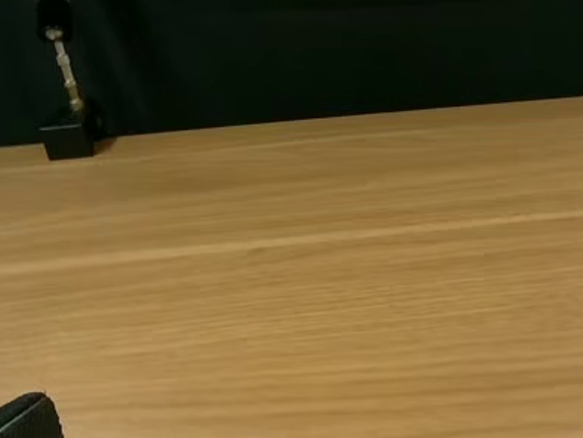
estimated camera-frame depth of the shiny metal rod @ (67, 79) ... 60 cm
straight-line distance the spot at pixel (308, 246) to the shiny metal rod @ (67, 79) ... 34 cm
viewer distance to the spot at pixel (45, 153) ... 61 cm
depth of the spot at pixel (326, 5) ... 66 cm
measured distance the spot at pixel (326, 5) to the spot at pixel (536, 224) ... 39 cm
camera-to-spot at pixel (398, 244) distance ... 40 cm
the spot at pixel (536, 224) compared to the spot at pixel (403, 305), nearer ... the spot at pixel (403, 305)
